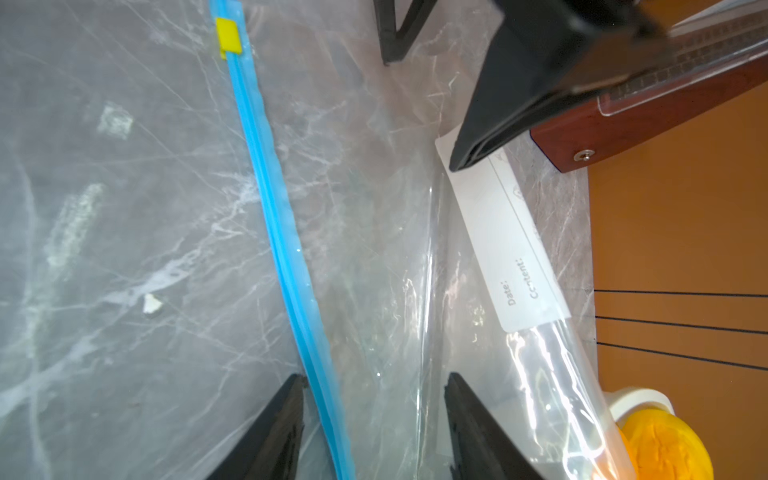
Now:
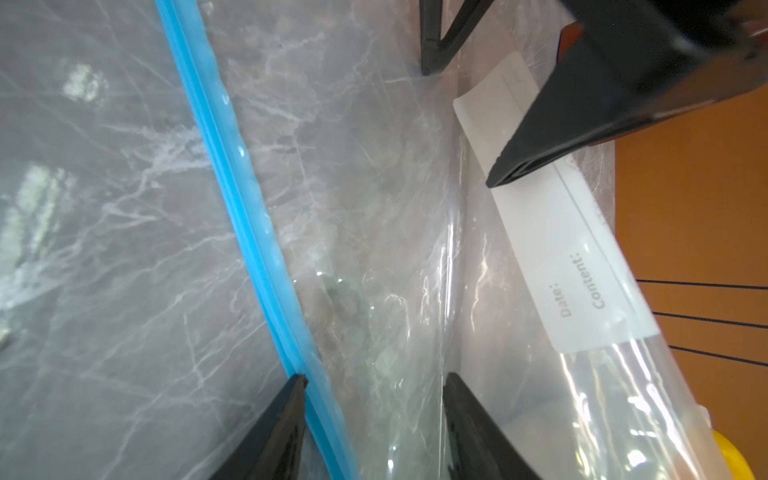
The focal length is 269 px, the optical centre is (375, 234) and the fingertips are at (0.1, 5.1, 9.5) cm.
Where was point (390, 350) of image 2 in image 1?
[385, 343]
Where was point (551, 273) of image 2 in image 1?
[502, 272]
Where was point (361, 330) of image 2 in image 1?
[364, 324]
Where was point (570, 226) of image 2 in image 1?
[513, 234]
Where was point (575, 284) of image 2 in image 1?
[519, 281]
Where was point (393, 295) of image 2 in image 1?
[390, 297]
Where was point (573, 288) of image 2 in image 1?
[517, 284]
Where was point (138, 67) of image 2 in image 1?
[233, 135]
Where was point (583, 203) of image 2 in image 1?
[520, 213]
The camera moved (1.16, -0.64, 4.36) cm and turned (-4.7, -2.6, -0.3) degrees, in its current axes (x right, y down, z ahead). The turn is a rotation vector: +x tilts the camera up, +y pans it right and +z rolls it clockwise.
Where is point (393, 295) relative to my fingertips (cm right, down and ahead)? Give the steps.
Match in image 1: (390, 297)
Lens distortion: small, but non-square pixels can throw off triangulation
Estimated depth ≈ 13.5 cm
Right of the camera ≈ 0.9 cm
Down from the camera ≈ 2.9 cm
Offset = (right, down, depth) - fingertips = (0.9, 2.9, 13.5) - (0.1, 5.1, 9.5) = (0.8, -2.2, 4.0) cm
Between the fingers? no
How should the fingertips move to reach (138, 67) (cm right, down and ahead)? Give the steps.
Match in image 1: (233, 135)
Lens distortion: small
Corrected for the turn = (233, 135) rotated by (4.7, 2.6, 0.3) degrees = (244, 111)
Parallax in x = 244 - 138 = 106 px
Pixels from centre = 244 - 375 = -131 px
Depth = (focal length · move right - pixels from centre · move ahead) / parallax = (269 · 1.16 - (-131) · 4.36) / 106 = (312.04 - (-571.16)) / 106 = 883.2 / 106 = 8.3 cm
Right of the camera ≈ -7.4 cm
Down from the camera ≈ -4.8 cm
Offset = (right, down, depth) - fingertips = (-7.4, -4.8, 8.3) - (0.1, 5.1, 9.5) = (-7.5, -9.9, -1.2) cm
Between the fingers? no
